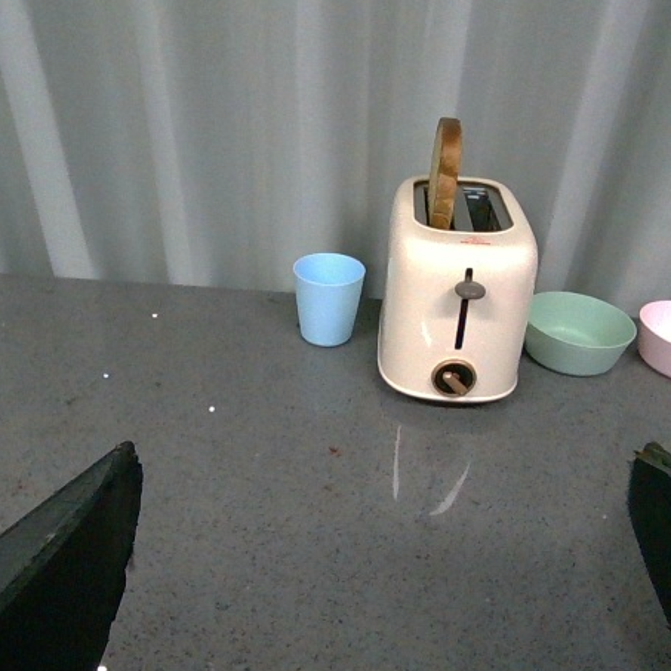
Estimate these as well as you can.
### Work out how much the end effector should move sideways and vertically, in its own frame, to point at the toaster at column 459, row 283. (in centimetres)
right by 9.7 / down by 13.0

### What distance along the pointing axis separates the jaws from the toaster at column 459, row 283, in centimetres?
36.0

